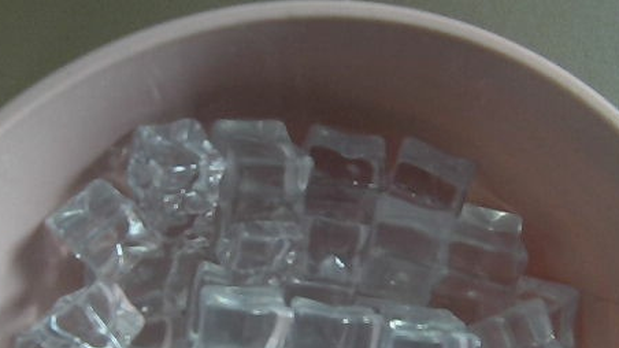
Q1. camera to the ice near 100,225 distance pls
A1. Around 165 mm

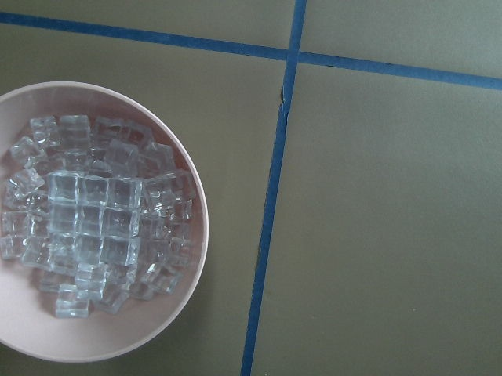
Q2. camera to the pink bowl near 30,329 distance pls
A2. Around 284 mm

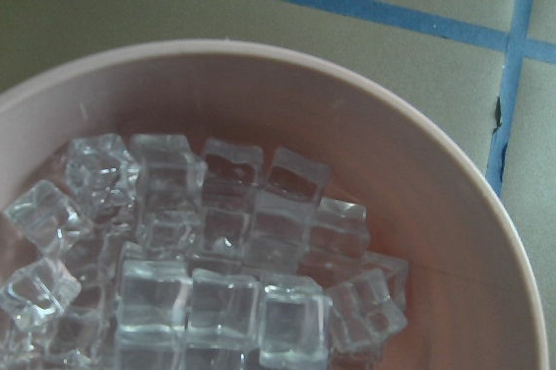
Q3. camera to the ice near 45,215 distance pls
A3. Around 155 mm

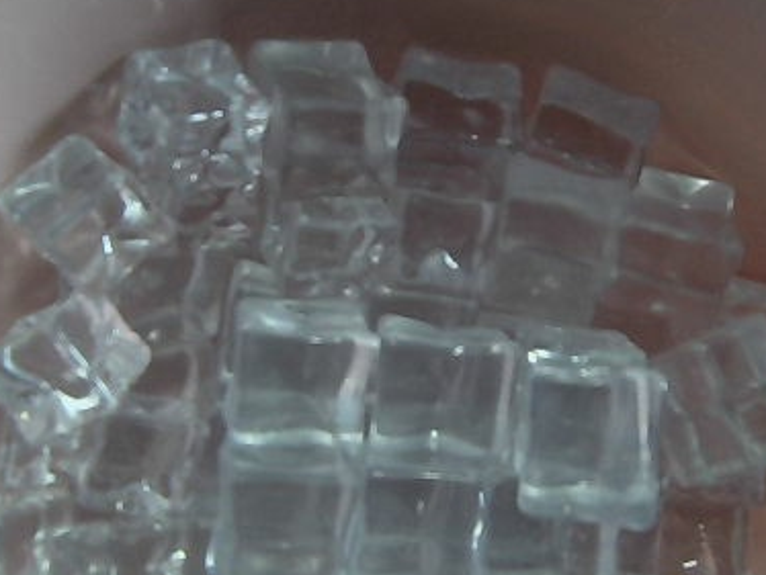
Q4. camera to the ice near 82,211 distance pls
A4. Around 158 mm

